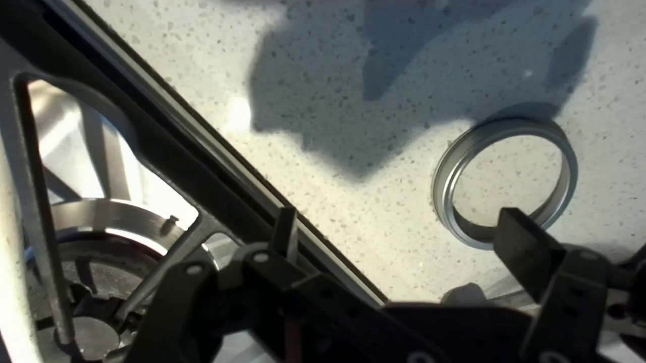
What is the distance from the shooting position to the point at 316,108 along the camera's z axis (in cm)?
20.9

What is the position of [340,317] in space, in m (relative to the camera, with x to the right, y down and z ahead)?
(0.003, 0.030, 0.083)

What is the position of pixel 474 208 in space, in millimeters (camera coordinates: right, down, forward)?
(99, 17, 248)

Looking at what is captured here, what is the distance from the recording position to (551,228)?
262mm

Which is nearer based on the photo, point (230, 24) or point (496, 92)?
point (230, 24)

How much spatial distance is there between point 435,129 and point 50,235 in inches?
8.39

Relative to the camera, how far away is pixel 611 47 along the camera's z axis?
211mm

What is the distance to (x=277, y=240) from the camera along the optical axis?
5.05 inches

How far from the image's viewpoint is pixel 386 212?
9.52 inches

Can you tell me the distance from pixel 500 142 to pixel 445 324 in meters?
0.171

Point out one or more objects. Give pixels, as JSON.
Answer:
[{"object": "silver metal jar ring", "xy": [444, 183]}]

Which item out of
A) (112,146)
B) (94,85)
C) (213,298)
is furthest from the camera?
(112,146)

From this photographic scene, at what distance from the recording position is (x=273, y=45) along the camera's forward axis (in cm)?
19.3

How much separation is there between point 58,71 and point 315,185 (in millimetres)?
137

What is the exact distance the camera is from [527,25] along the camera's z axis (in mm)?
202

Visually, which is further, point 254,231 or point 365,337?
point 254,231

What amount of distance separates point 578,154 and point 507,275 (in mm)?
99

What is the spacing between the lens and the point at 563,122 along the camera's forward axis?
0.228 meters
